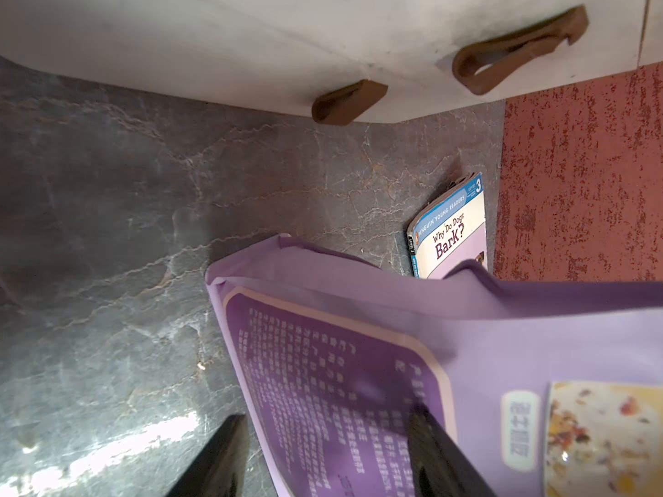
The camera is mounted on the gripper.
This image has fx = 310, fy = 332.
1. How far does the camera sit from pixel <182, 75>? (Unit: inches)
4.6
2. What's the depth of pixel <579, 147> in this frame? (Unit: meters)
0.498
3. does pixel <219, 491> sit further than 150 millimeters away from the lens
no
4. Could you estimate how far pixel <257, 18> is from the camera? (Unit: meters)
0.083
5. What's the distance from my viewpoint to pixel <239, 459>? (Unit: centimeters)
8.9
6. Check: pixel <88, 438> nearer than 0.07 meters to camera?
no
